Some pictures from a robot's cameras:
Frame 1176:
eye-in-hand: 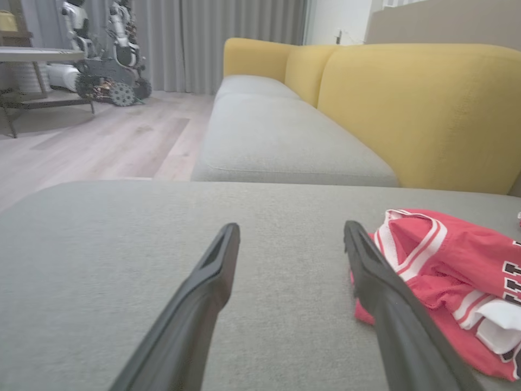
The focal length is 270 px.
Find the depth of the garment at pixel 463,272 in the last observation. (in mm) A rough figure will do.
roughly 238 mm
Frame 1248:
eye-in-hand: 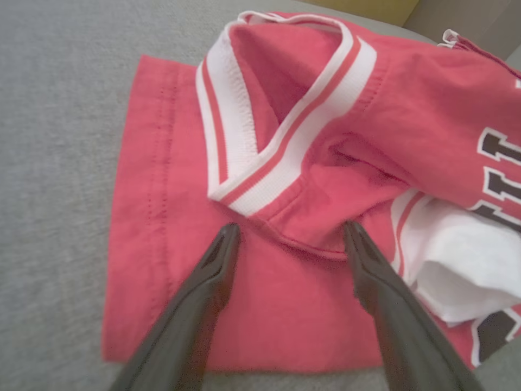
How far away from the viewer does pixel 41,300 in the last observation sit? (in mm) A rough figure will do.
roughly 83 mm
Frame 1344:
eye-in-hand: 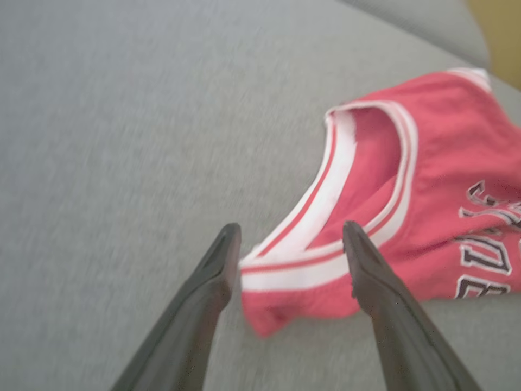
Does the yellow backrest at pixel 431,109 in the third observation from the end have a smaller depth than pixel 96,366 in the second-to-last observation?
no
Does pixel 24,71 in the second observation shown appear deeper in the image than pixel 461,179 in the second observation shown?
yes
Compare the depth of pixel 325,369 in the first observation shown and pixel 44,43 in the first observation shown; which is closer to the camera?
pixel 325,369 in the first observation shown
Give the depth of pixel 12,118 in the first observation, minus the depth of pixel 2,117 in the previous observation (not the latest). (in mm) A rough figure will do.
1861 mm
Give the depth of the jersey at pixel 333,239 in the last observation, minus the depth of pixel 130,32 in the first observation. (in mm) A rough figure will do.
-2339 mm
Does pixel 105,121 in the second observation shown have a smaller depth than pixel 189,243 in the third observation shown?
yes
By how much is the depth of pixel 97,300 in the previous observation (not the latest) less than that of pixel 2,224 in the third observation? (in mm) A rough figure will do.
50 mm
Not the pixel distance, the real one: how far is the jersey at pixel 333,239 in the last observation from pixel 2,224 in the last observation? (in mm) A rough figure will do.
roughly 169 mm
